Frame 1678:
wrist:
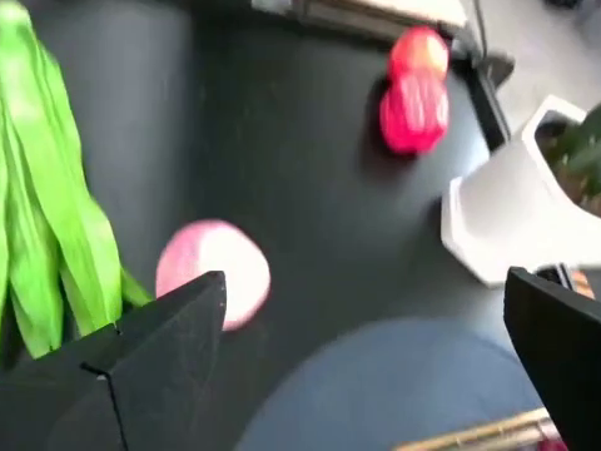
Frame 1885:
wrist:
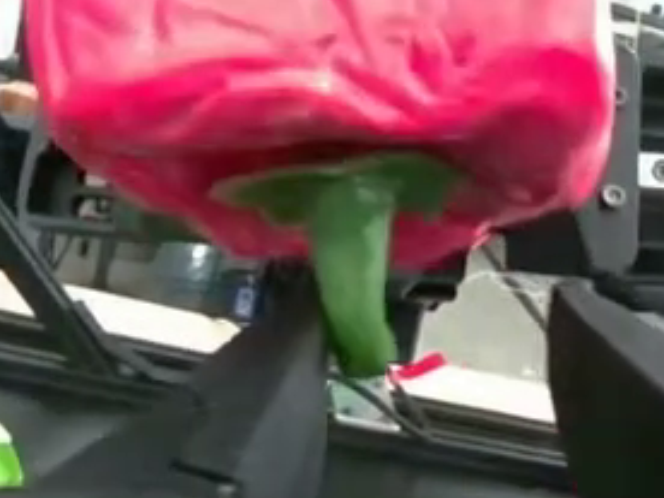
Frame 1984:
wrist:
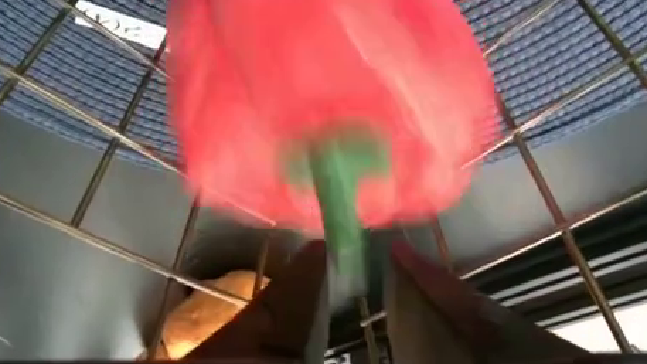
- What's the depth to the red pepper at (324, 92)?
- 102 millimeters
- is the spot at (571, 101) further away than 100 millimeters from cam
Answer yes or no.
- yes
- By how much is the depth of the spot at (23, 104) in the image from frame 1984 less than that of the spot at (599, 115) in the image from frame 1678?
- 98 millimeters
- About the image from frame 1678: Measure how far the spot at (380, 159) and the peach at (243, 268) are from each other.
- 232 millimeters
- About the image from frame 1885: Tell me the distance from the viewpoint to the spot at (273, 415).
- 72 millimeters
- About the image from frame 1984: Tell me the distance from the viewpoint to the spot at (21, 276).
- 281 millimeters
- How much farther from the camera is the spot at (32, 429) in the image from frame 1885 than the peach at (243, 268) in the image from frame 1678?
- 236 millimeters
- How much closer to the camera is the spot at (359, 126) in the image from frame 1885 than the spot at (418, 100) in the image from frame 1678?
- 339 millimeters
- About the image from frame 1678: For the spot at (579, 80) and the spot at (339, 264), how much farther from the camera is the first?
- 2011 millimeters
